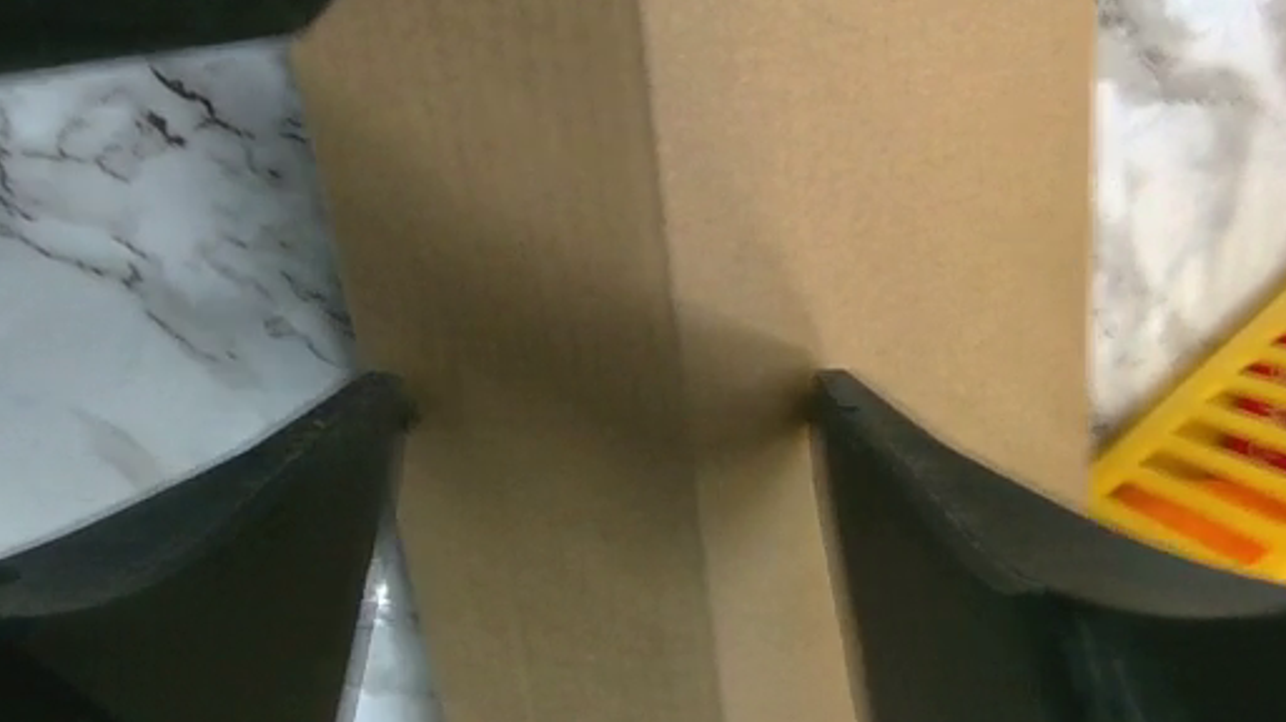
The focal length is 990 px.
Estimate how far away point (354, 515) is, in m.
0.118
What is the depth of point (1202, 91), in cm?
26.8
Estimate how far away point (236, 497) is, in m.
0.095
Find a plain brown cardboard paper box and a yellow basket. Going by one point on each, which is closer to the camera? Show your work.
Plain brown cardboard paper box: pixel (695, 94), depth ~ 12.3 cm
Yellow basket: pixel (1284, 470), depth ~ 23.6 cm
Depths: 12.3 < 23.6
Closer: plain brown cardboard paper box
